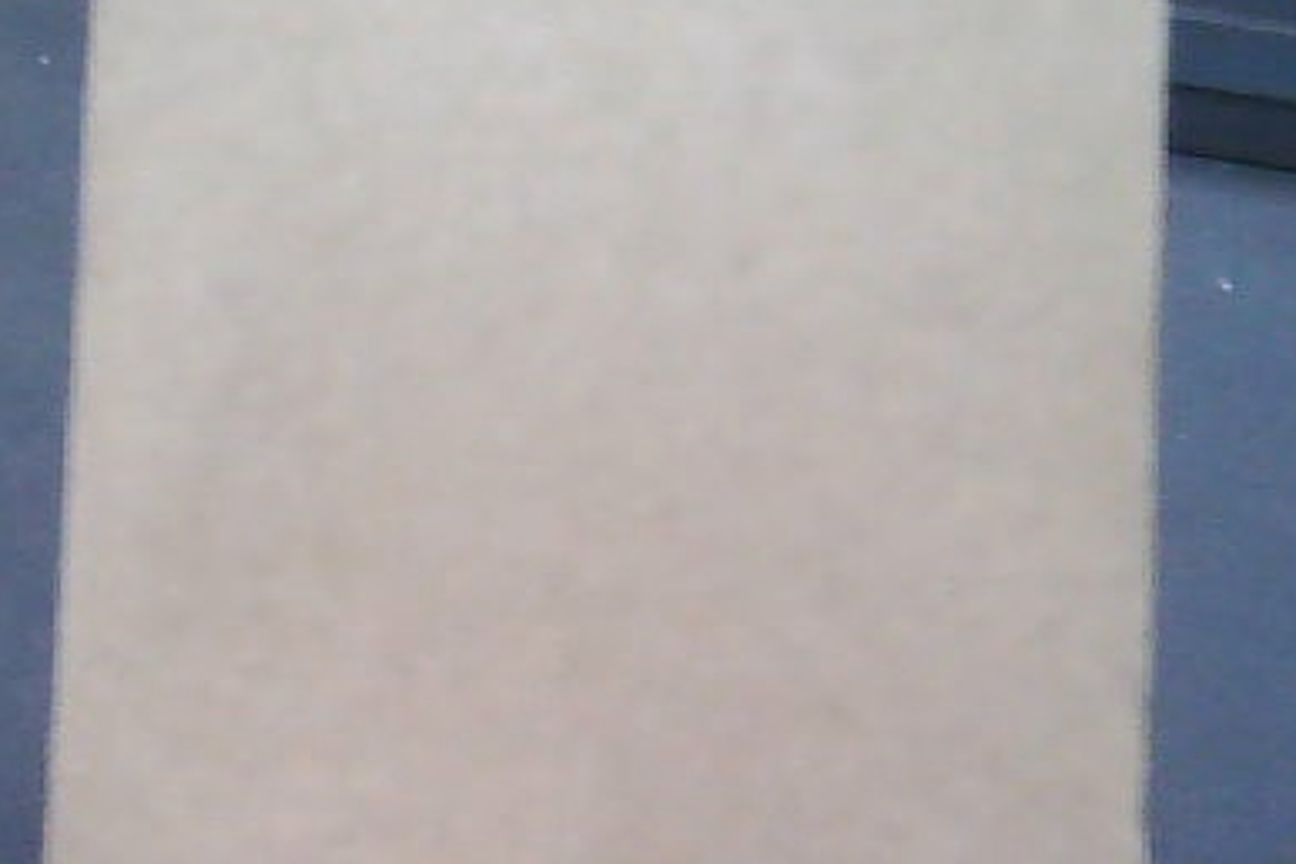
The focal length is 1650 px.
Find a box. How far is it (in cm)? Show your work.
Position in the image: (594, 467)
Edges: (63, 585), (1151, 613)
Span in pixels = √((1151 − 63)² + (613 − 585)²) = 1088 px
Actual span ≈ 5.4 cm
Distance = focal length × actual span / span in pixels = 1650 × 5.4 / 1088 = 8.2 cm
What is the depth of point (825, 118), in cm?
8.2
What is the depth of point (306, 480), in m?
0.081
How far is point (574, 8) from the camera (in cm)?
8.2
